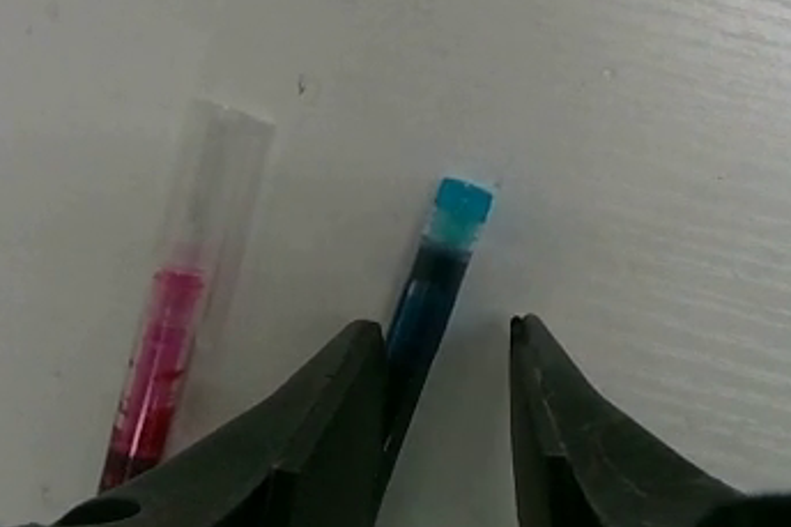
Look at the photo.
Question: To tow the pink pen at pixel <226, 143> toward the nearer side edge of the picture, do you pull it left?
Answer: yes

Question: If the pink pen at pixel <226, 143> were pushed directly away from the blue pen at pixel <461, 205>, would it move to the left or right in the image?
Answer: left

